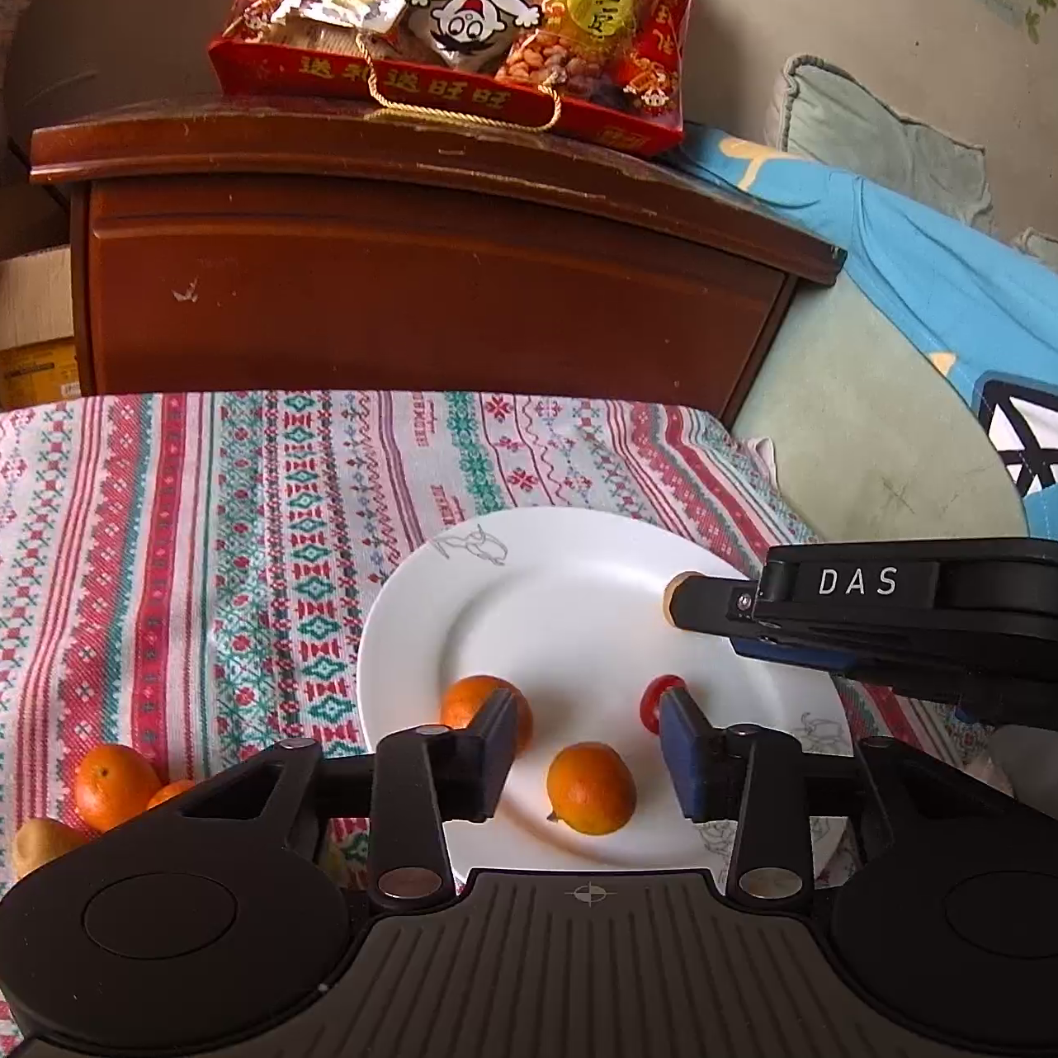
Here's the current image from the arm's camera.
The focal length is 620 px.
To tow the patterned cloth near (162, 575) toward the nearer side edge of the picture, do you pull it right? No
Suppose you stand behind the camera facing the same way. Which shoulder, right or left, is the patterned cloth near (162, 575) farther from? Right
